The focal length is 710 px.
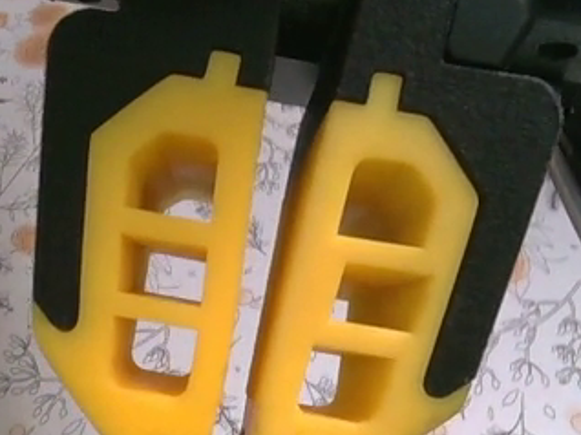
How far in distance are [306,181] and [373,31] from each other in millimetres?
19

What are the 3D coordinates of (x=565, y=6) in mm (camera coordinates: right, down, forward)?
(39, -30, 109)

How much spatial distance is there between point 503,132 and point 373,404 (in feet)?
0.12

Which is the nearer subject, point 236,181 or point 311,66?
point 236,181

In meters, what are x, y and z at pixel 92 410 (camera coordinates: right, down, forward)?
(-0.026, 0.025, 0.089)

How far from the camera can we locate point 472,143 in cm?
8.6

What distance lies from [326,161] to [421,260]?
0.055 ft

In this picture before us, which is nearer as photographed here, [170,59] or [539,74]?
[170,59]

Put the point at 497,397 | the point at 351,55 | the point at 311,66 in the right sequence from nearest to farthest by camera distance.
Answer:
the point at 351,55, the point at 311,66, the point at 497,397

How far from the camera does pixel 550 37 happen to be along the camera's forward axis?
11.4 centimetres

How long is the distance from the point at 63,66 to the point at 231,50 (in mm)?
20

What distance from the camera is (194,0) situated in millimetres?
84

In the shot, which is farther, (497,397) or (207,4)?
(497,397)

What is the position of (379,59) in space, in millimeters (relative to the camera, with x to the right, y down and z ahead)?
(10, -18, 84)

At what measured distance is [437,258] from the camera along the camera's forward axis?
0.09m

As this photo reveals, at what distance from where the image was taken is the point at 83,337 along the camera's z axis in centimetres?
8.7

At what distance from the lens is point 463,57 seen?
8.7 centimetres

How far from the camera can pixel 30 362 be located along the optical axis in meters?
0.34

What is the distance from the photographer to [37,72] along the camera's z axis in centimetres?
48.4

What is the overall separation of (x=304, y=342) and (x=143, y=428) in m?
0.02

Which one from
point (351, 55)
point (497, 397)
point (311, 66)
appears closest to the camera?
point (351, 55)

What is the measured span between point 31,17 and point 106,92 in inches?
19.46

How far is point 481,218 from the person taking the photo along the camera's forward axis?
0.288ft
